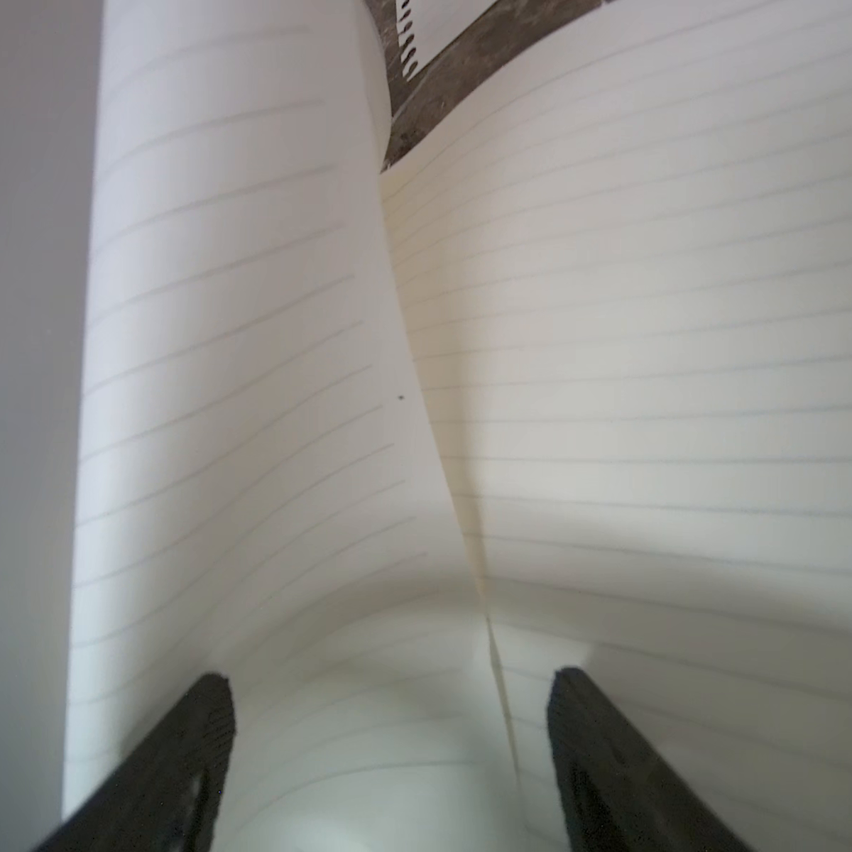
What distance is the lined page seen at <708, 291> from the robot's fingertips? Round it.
about 10 centimeters
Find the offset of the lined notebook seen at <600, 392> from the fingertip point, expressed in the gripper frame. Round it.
5 centimeters to the right, 4 centimeters up and 4 centimeters forward
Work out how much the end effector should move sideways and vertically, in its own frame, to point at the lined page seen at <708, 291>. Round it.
7 centimeters to the right and 7 centimeters up
